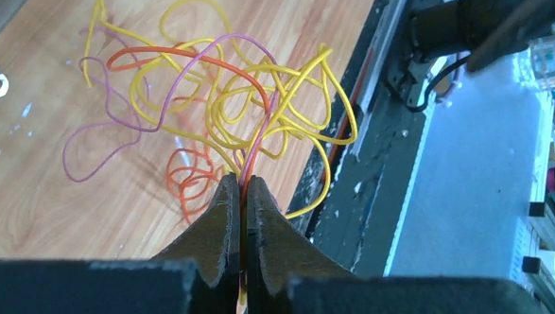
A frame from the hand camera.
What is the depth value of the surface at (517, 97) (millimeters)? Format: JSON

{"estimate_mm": 797}

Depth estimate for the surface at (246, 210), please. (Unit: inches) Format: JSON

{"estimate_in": 4.3}

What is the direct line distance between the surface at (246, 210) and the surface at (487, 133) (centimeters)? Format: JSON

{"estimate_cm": 66.4}

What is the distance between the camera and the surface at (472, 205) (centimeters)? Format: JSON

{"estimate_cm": 61.9}

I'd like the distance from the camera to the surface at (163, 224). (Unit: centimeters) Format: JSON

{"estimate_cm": 27.7}

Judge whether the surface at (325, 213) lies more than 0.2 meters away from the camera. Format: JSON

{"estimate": true}

